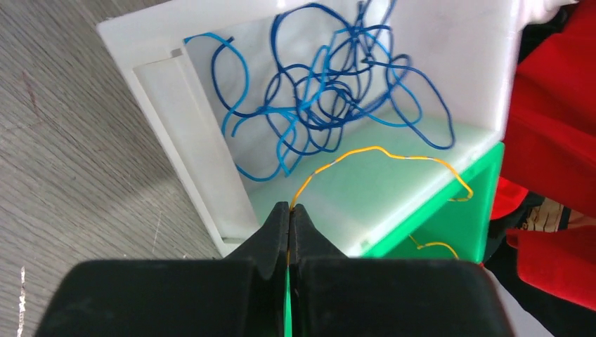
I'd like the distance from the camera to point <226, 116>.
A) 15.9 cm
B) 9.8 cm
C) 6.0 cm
A)
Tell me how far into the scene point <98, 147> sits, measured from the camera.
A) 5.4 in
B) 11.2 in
A)
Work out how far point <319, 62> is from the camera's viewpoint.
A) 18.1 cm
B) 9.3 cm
A)
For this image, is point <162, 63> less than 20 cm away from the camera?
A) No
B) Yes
B)
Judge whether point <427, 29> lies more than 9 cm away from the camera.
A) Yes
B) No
A)
